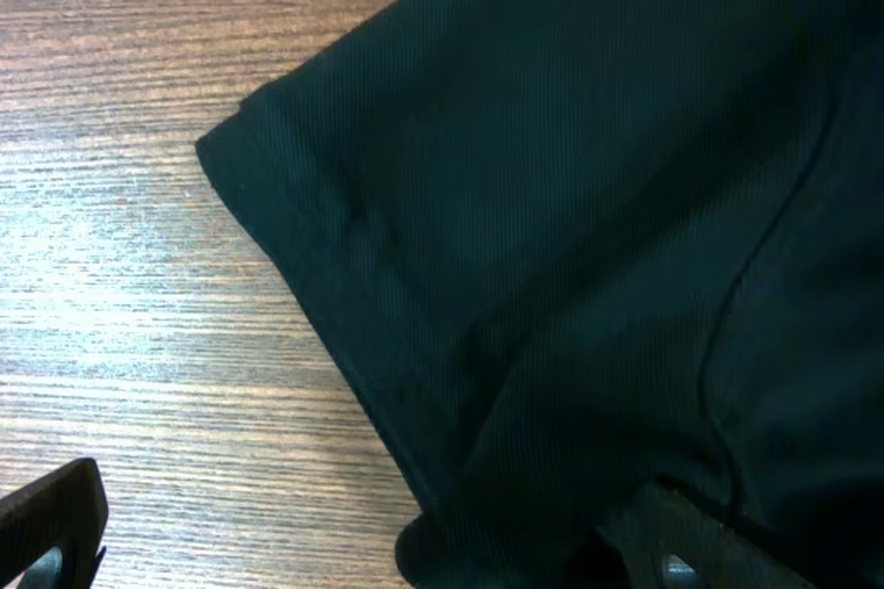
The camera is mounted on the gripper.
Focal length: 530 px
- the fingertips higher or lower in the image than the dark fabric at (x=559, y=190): lower
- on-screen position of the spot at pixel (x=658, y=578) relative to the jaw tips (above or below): below
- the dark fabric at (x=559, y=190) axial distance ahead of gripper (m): 0.054
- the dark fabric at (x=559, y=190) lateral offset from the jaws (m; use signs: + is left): -0.045
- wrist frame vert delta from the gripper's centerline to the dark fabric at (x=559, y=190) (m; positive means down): -0.041
